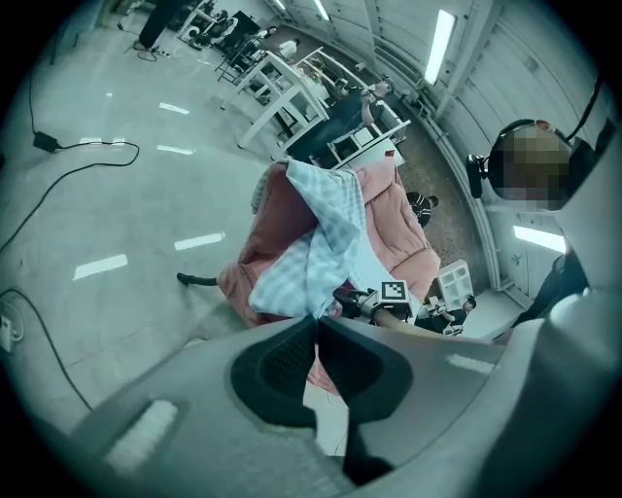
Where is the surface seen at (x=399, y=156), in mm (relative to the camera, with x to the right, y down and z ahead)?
(1437, -1465, 2022)

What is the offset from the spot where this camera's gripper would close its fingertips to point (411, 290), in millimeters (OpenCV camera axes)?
(412, 143, 437)

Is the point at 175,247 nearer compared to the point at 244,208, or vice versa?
the point at 175,247

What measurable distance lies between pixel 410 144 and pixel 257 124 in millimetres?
2961

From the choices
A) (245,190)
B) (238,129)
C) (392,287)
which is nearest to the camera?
(392,287)

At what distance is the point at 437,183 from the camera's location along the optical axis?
2.291 meters

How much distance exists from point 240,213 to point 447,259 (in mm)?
3718

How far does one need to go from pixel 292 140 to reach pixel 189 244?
146.4 cm

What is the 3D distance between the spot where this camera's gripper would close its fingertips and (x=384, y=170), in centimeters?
65.1

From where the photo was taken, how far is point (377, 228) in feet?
2.163

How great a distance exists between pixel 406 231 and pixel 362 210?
0.298 m

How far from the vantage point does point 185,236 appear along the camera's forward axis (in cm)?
54.6

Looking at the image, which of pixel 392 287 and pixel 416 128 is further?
pixel 416 128

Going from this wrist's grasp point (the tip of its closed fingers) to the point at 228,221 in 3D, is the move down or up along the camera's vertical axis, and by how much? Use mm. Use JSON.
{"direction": "up", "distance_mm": 189}

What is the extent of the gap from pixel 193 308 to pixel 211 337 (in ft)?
0.424

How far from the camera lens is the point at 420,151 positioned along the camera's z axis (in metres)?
2.279

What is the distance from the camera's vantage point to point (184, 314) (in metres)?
0.414

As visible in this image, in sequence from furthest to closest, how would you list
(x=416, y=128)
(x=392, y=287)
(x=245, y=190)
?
1. (x=416, y=128)
2. (x=245, y=190)
3. (x=392, y=287)

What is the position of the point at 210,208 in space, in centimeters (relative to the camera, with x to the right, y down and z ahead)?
(-57.0, -19.9, 71.3)

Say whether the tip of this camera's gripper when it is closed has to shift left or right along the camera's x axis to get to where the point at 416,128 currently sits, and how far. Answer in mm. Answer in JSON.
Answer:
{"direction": "right", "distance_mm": 2103}

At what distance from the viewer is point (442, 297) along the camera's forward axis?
245.9 centimetres

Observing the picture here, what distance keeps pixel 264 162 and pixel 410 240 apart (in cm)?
150.6

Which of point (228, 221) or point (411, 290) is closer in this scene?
point (411, 290)

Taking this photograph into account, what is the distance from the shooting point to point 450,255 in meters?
2.444

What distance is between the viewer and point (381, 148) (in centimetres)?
210.6

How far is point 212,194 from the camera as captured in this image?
757mm

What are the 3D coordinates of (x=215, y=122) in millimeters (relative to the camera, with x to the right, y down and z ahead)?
(-904, -1134, 976)
